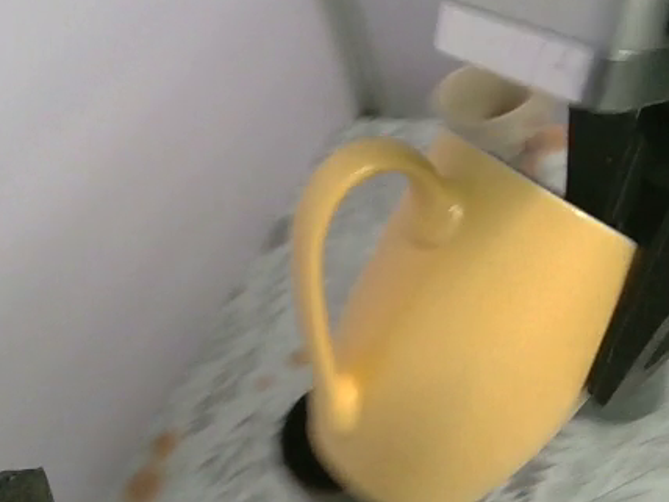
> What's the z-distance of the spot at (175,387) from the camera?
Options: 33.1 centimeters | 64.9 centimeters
64.9 centimeters
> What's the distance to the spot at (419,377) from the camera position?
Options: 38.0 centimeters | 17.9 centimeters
17.9 centimeters
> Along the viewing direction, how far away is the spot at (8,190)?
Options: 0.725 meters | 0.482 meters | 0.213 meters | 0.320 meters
0.482 meters
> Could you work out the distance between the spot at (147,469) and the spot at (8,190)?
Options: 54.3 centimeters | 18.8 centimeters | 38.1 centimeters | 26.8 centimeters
26.8 centimeters
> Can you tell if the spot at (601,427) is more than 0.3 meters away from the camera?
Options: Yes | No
Yes
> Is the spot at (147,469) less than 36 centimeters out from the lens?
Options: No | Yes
No
